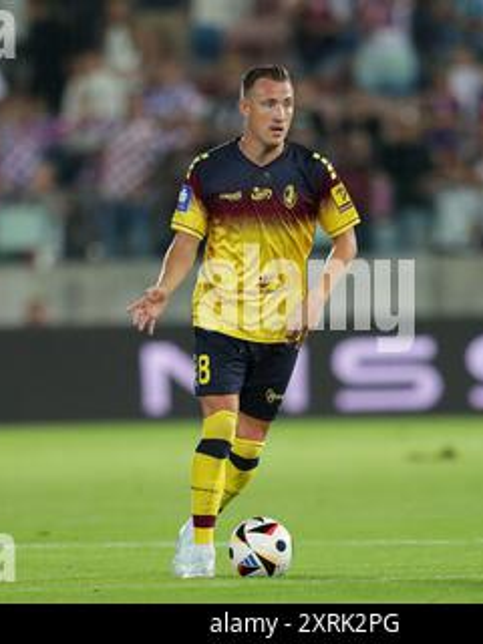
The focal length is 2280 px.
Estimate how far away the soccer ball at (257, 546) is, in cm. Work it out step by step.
Opposite edges: (229, 546), (293, 546)
True size ≈ 29.3 cm
Size in the image = 293 − 229 = 64 px
Distance = focal length × true size ÷ size in the image = 2280 × 29.3 ÷ 64 = 1043.8 cm
